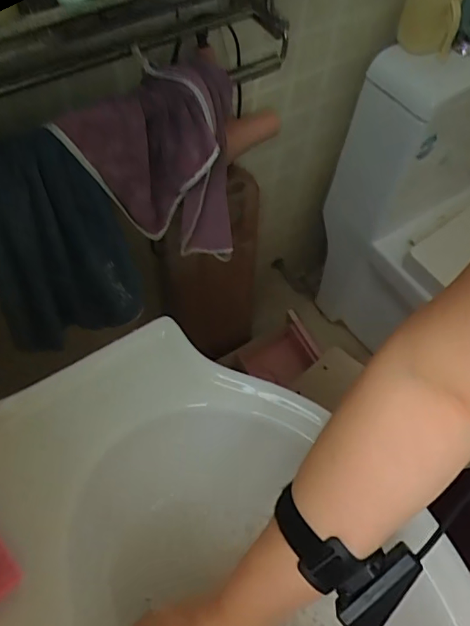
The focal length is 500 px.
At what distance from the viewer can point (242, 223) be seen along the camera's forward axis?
3.060 ft

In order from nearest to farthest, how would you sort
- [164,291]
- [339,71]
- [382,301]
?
[339,71]
[164,291]
[382,301]

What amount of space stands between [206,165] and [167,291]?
17.80 inches

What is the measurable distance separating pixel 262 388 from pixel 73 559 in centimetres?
23.0

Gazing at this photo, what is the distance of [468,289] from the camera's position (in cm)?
27.8

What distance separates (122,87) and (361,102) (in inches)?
17.11

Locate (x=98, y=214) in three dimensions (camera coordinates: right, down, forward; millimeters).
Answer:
(-167, -120, 607)

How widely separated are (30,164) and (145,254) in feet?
1.276

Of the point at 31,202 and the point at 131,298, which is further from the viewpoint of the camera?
the point at 131,298

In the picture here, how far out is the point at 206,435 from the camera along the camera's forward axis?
19.58 inches

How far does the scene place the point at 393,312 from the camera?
1.253 metres

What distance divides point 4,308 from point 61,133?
0.251 m

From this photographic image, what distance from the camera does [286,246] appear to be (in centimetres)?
125.8

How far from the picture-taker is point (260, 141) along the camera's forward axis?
2.779 feet

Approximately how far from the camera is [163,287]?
3.250ft

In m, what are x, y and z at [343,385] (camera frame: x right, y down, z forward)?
(0.242, 0.162, 1.108)

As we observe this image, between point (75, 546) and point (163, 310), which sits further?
point (163, 310)

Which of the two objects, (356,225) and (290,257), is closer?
(356,225)

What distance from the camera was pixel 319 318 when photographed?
1.349 m

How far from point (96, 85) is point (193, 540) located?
535mm

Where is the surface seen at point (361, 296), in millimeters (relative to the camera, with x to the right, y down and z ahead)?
(319, -41, 1255)

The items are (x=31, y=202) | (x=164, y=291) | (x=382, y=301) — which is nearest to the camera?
(x=31, y=202)

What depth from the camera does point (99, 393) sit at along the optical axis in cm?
48.9
